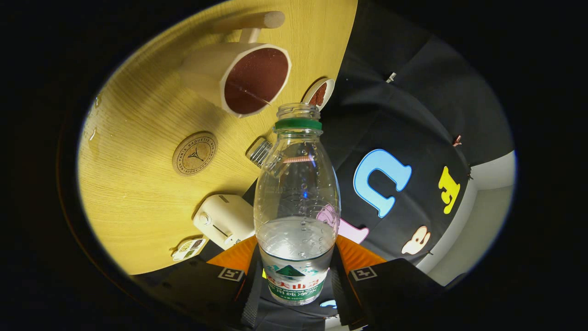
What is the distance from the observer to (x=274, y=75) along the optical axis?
0.13 metres

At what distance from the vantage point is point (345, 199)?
0.63 meters

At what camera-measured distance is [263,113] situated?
33.7 cm

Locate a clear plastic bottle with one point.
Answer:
(296, 202)

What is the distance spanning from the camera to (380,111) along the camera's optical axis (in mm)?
704

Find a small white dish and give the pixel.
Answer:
(319, 93)

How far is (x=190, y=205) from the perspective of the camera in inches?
10.08

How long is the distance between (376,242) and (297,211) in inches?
29.32

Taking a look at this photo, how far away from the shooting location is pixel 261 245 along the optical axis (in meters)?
0.10

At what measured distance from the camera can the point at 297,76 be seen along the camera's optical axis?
341 mm

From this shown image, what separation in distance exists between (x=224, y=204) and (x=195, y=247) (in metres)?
0.27

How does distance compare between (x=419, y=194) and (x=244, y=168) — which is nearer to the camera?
(x=244, y=168)

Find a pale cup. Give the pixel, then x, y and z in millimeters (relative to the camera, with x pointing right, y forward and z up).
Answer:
[250,78], at (-54, 134, 122)

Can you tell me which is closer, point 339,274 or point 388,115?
point 339,274

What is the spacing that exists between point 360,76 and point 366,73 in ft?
0.18

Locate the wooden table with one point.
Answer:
(138,184)

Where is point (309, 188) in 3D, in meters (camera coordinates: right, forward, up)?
(0.007, 0.088, -0.011)

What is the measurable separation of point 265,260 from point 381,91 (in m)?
1.05

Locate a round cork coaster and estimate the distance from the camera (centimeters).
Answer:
[195, 153], 20.9 centimeters

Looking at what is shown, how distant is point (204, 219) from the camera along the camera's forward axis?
0.28 meters

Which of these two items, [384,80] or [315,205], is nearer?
[315,205]

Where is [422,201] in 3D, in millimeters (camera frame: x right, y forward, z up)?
(710, 622, -193)
